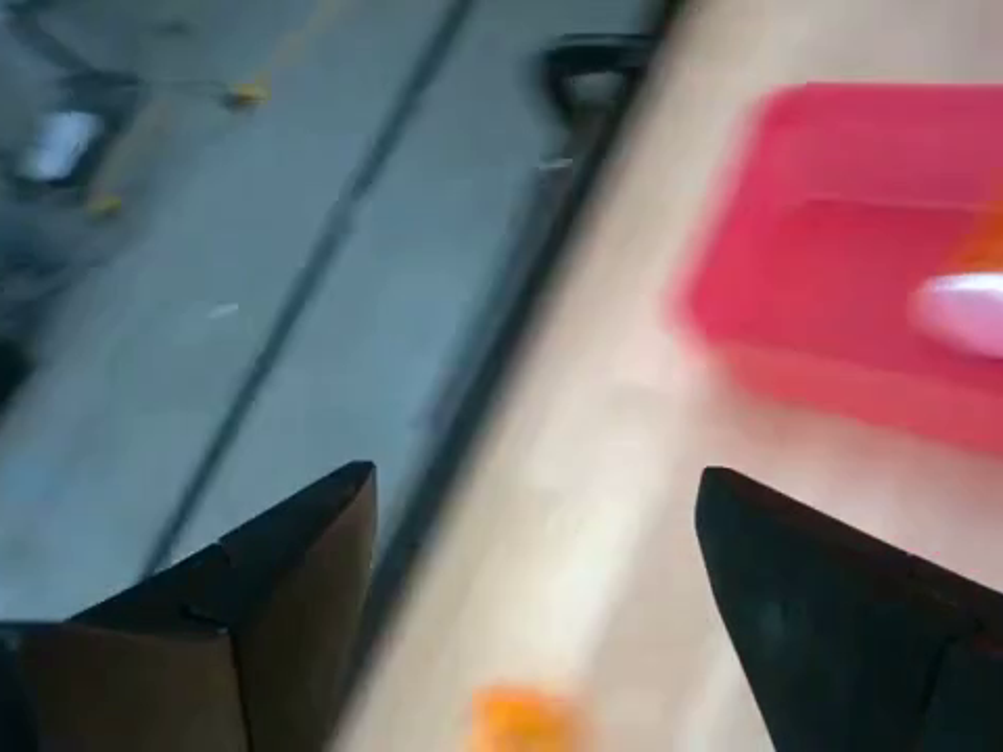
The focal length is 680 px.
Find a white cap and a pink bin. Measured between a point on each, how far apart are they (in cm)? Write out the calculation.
White cap: at (1001, 316), depth ≈ 25.5 cm
Pink bin: at (807, 333), depth ≈ 31.3 cm
Gap across the image ≈ 4.7 cm
Depth gap = 31.3 − 25.5 = 5.8 cm
Straight-line distance = √(gap across the image² + depth gap²) = √(4.7² + 5.8²) = 7.5 cm
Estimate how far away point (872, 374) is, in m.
0.23
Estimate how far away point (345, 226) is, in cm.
184.3
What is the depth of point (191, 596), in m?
0.06
